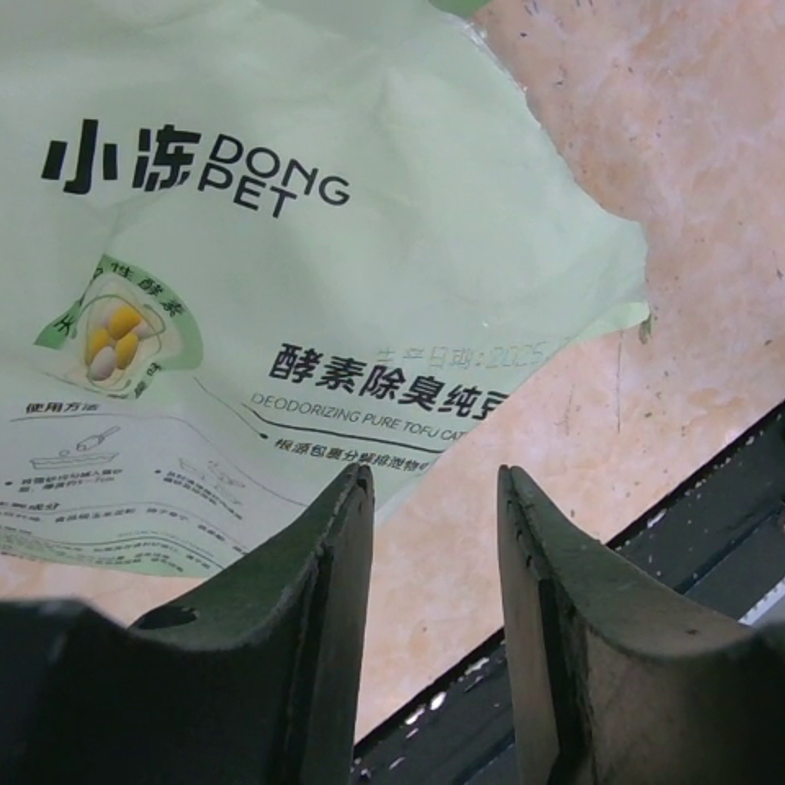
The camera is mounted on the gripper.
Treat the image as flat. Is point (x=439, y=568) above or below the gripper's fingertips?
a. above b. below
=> b
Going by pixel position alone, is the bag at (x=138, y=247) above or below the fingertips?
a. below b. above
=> b
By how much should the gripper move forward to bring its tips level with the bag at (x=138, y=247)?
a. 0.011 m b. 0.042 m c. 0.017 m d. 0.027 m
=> b
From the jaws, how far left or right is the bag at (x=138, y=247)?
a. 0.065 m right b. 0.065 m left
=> b
